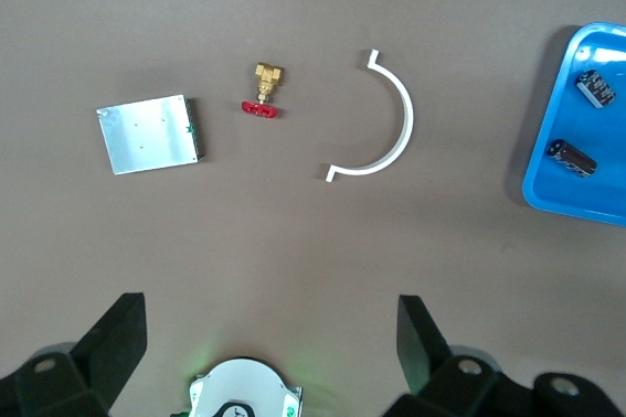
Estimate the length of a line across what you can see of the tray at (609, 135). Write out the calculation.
Real span ≈ 26.5 cm
Opposite edges: (583, 217), (619, 25)
Span in pixels = sqrt((619 - 583)^2 + (217 - 25)^2) = 195 px
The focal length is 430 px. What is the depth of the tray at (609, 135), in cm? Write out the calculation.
Depth = focal length * real span / span in pixels = 430 * 26.5 / 195 = 58.4 cm
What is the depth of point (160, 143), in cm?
61.2
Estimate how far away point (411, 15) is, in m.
0.59
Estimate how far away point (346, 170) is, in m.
0.62
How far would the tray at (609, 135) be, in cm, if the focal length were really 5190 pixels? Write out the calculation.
Depth = focal length * real span / span in pixels = 5190 * 26.5 / 195 = 705.3 cm
